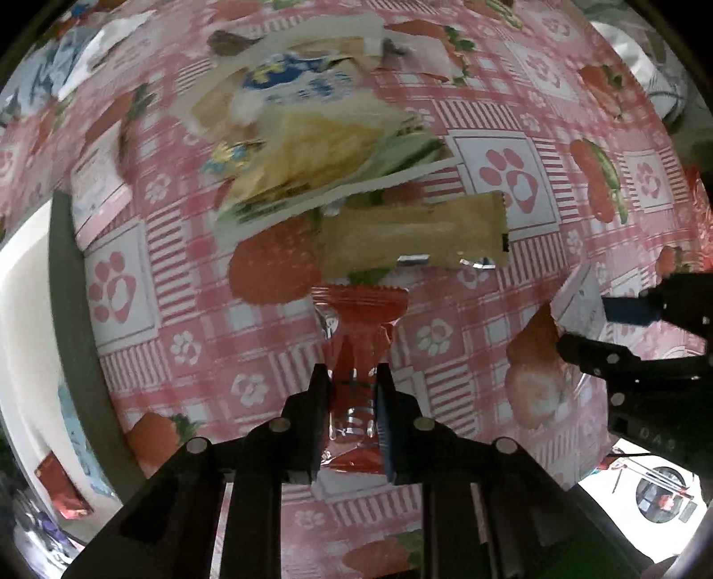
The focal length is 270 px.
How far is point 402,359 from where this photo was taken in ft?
0.43

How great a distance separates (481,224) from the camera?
0.413ft

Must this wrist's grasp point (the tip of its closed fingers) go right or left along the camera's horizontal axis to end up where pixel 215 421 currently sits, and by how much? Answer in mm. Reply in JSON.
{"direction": "left", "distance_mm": 73}

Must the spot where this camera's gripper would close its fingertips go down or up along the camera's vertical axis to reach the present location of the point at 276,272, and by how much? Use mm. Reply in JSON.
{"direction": "up", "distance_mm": 49}

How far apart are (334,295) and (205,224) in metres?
0.08

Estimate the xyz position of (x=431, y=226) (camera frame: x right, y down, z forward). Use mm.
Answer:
(38, -36, 122)

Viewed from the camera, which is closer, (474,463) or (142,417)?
(474,463)

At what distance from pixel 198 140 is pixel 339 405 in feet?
0.52

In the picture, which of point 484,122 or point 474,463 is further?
point 484,122

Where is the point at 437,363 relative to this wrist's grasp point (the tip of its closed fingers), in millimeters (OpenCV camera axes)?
(45, -3, 4)

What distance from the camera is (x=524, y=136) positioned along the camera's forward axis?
0.14m

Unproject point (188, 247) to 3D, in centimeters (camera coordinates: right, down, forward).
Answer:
(-8.3, -2.8, 12.1)

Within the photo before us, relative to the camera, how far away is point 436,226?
123 mm

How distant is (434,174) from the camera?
131 millimetres

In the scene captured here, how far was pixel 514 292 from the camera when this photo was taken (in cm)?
13.7

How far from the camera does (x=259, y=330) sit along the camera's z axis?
12.6 cm

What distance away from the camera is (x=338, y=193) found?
0.10 metres

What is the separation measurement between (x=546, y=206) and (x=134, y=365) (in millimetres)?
273

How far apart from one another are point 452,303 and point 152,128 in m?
0.21

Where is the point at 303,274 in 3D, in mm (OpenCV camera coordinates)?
(-22, -13, 127)

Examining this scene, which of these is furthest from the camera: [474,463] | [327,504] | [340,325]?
[327,504]

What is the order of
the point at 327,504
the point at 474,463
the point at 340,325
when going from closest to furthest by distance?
1. the point at 474,463
2. the point at 340,325
3. the point at 327,504

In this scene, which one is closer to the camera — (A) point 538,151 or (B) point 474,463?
(B) point 474,463

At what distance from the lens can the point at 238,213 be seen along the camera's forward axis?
98 millimetres

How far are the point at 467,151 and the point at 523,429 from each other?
178 mm

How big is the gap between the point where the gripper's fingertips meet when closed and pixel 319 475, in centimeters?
6.4

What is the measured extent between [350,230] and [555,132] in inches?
7.54
